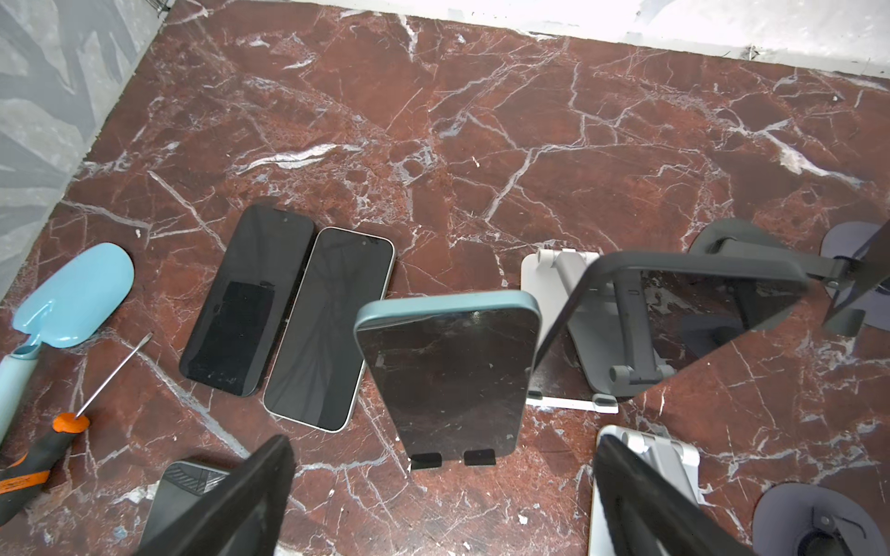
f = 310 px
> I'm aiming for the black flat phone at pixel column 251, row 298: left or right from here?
Left, that's it.
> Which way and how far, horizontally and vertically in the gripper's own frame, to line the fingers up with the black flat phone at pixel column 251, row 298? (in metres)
The in-plane displacement from the gripper axis to the black flat phone at pixel column 251, row 298 amounts to 0.160 metres to the left and 0.045 metres down.
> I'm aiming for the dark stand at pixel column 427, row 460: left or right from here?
Left, that's it.
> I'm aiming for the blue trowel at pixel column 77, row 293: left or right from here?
Left, that's it.
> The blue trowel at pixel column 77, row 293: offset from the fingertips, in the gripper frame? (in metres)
Measured from the fingertips in the gripper frame, the blue trowel at pixel column 77, row 293 lies 0.315 metres to the left, 0.045 metres down and 0.170 metres forward.
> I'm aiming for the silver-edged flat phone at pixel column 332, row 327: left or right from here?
Left, that's it.
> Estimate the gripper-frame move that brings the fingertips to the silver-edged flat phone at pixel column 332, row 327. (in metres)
Go 0.089 metres to the left, 0.060 metres down and 0.144 metres forward.
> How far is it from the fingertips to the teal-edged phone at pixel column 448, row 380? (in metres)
Close to 0.044 metres.
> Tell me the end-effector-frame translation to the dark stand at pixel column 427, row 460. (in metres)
The fingertips will meet the dark stand at pixel column 427, row 460 after a gripper-frame move of 0.010 metres to the left, 0.108 metres down and 0.071 metres forward.
